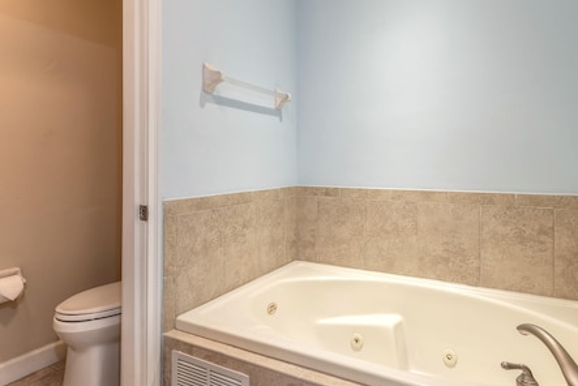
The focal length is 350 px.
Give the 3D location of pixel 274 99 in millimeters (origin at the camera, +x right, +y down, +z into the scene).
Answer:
(-86, -548, 1983)

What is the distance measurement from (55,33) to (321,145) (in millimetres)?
1729

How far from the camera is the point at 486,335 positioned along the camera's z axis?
5.38 ft

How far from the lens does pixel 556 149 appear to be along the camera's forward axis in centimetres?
159

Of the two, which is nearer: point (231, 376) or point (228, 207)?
point (231, 376)

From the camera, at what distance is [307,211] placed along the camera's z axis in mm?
2216

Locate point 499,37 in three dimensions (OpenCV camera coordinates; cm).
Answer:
(101, -76, 164)

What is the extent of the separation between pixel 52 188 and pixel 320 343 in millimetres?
1749

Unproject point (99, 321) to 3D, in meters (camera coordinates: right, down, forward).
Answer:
(-0.89, 0.59, 1.69)

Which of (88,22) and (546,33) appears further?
(88,22)

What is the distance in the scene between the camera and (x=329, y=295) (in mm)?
1943

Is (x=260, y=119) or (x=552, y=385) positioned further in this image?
(x=260, y=119)

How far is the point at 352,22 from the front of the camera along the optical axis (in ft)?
6.49

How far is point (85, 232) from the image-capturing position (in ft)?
7.39

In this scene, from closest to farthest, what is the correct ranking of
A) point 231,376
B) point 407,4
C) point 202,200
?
1. point 231,376
2. point 202,200
3. point 407,4

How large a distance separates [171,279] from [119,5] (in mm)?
2023

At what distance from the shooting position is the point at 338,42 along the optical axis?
2034 millimetres

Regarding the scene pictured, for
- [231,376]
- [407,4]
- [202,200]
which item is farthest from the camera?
[407,4]

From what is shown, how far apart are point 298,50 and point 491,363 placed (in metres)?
1.92

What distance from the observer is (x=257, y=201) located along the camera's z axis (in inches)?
73.8

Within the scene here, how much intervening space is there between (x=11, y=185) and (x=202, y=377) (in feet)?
4.90

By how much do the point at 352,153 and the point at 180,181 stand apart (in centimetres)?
105

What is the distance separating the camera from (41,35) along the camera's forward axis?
1900 mm
